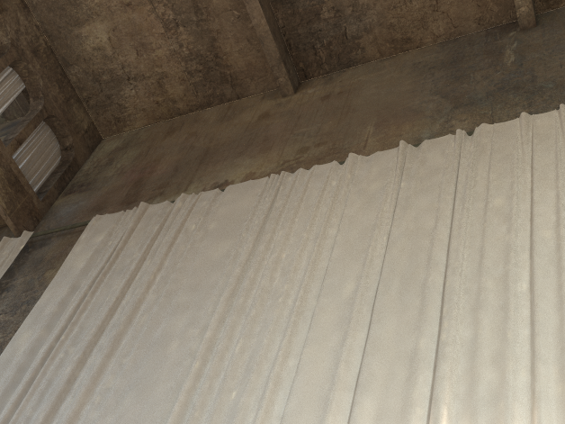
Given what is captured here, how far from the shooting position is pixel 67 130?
39.7 feet

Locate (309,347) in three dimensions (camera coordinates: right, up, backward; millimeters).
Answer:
(212, -1070, -6217)

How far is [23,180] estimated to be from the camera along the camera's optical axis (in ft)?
35.9

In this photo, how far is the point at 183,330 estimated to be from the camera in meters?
7.11

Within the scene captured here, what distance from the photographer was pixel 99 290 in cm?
839

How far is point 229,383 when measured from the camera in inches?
245

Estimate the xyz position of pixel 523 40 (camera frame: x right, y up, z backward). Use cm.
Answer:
(285, 200, -989)

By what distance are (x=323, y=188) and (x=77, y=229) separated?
12.2ft

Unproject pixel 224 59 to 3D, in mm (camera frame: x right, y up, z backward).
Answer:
(-833, 2131, -11653)

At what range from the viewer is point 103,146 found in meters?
12.6

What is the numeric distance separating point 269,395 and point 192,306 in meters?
1.79

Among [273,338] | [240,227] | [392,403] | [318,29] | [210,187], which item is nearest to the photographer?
[392,403]

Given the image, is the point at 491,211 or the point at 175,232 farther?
the point at 175,232

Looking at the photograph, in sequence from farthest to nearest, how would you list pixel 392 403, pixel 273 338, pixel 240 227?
pixel 240 227, pixel 273 338, pixel 392 403

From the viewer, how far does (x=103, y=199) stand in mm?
10843

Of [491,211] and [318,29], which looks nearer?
[491,211]

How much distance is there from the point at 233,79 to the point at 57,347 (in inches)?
215

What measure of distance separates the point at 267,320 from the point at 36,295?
371 centimetres

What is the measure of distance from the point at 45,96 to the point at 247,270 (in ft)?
18.4

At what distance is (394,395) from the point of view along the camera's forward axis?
5456 mm

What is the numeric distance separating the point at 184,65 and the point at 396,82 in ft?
10.7

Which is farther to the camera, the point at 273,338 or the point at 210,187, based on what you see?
the point at 210,187

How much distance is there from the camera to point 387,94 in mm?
10102
